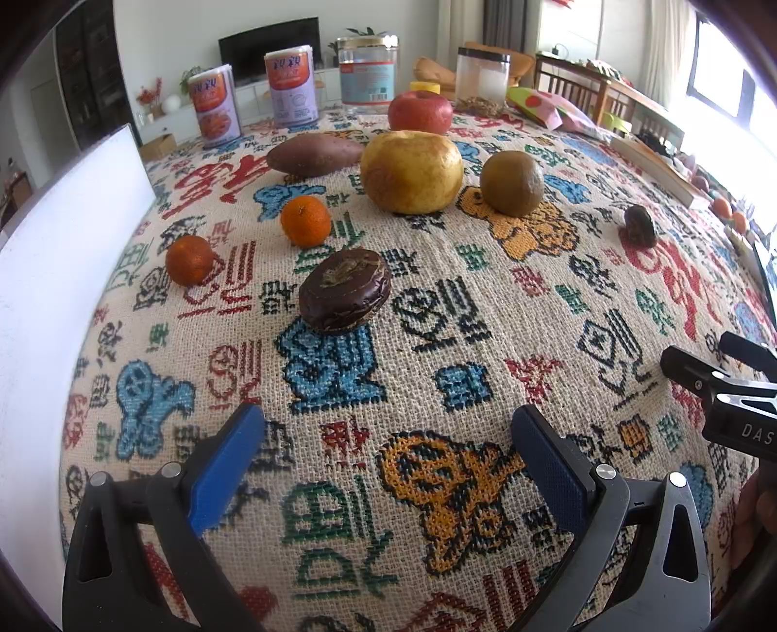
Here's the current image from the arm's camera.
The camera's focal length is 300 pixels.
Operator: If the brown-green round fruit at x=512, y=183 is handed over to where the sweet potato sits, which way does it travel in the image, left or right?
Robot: Left.
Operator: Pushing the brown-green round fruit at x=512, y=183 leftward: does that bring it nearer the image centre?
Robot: Yes.
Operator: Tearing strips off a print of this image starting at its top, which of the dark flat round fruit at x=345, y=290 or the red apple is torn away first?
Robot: The red apple.
